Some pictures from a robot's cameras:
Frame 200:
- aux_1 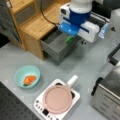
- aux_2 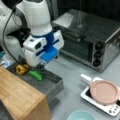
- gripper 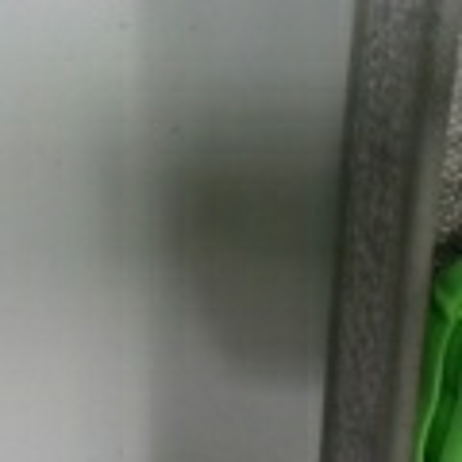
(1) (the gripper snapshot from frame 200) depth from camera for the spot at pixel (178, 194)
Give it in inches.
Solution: 9.0 in
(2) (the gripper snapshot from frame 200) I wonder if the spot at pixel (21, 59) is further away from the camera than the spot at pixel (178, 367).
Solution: No
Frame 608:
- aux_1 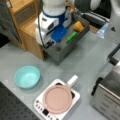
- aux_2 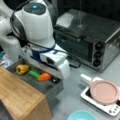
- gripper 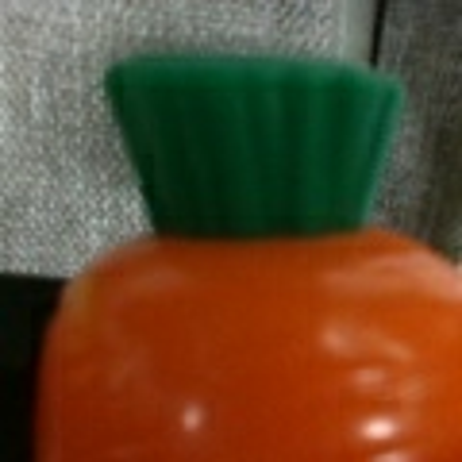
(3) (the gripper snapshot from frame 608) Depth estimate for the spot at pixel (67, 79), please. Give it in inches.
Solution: 4.9 in
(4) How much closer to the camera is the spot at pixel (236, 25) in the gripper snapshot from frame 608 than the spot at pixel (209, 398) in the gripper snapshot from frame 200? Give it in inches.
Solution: 5.0 in
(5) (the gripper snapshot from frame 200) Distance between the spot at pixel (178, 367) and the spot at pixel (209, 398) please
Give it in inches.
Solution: 0.8 in
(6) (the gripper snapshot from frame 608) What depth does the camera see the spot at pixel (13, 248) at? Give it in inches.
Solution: 5.4 in
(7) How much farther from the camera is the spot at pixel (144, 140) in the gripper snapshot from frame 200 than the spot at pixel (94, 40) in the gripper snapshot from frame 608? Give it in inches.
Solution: 3.9 in
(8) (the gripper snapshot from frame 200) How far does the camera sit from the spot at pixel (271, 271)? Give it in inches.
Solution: 9.4 in
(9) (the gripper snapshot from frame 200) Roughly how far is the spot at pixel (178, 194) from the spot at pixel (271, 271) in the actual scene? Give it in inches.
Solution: 1.9 in
